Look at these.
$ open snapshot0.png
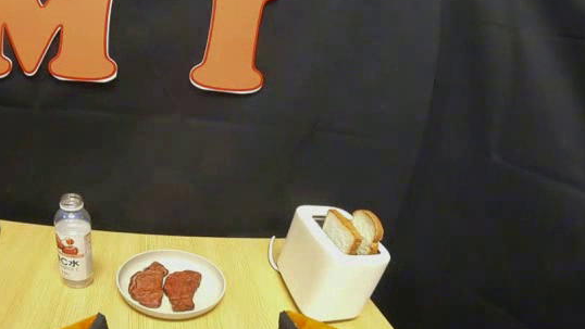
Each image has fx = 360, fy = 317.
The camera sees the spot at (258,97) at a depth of 29.4 inches.
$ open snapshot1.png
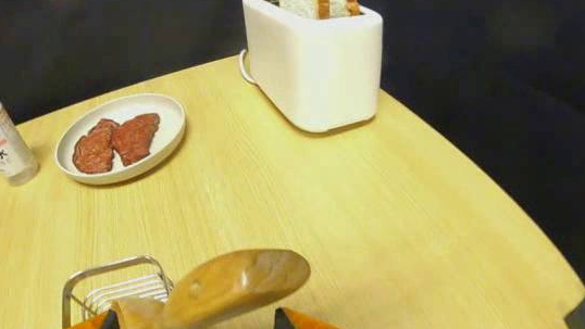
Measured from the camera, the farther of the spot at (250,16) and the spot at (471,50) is the spot at (471,50).
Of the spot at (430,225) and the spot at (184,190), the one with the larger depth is the spot at (184,190).
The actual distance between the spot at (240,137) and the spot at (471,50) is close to 20.9 inches.
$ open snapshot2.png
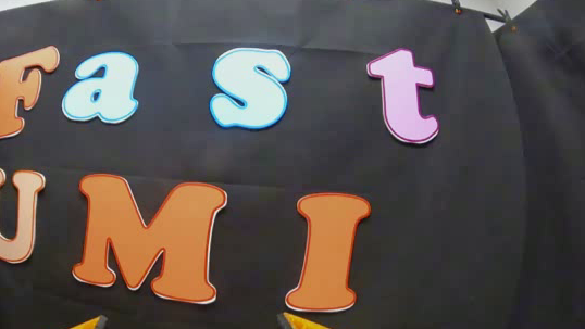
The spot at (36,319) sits 25.5 inches from the camera.
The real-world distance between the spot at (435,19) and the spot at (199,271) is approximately 40.6 inches.
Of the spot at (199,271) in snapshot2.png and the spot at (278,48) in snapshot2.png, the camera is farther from the spot at (278,48) in snapshot2.png.
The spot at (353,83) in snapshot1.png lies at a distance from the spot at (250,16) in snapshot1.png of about 7.3 inches.
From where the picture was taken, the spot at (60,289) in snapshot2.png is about 26.5 inches away.
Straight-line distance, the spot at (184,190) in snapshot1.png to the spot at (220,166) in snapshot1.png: 2.2 inches.
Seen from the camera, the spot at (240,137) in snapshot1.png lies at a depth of 17.7 inches.
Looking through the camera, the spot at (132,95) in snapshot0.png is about 25.6 inches away.
